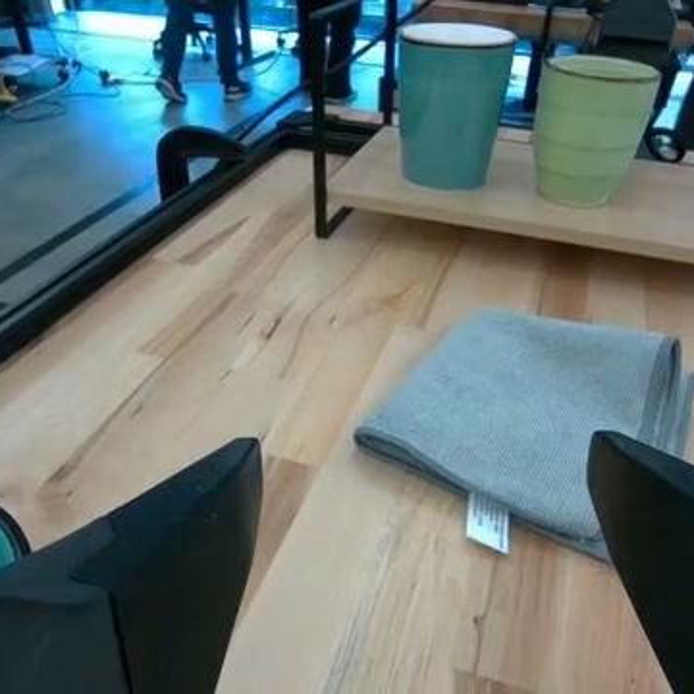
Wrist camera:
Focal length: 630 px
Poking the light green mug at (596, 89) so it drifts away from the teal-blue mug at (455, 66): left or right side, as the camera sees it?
Left
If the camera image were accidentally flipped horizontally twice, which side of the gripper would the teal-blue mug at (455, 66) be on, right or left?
Right
